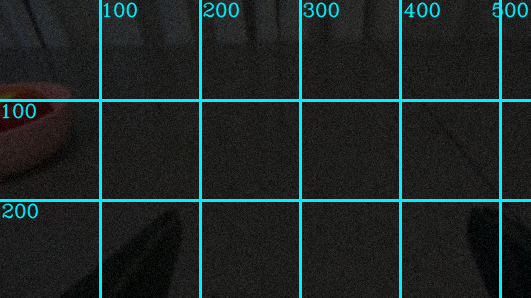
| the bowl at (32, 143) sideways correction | 224 mm left |
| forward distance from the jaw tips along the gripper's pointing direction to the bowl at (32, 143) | 180 mm |
